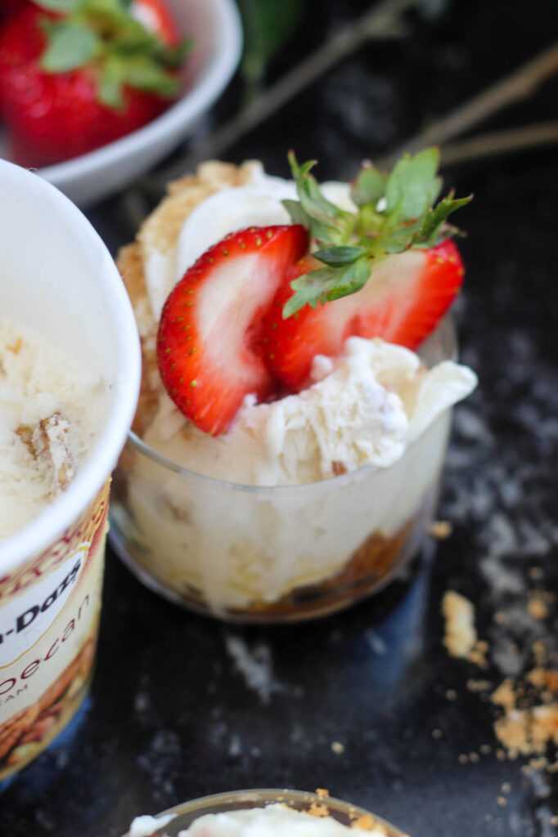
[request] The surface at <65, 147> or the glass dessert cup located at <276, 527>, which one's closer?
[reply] The glass dessert cup located at <276, 527> is nearer.
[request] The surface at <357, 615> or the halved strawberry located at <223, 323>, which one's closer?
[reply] The halved strawberry located at <223, 323> is nearer.
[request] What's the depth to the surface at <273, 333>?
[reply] 0.300 m.
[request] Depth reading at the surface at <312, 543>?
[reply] It's 0.312 m away.
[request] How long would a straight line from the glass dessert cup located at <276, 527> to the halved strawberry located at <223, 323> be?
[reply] About 0.045 m.
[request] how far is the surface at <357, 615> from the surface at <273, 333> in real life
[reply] About 0.085 m apart.
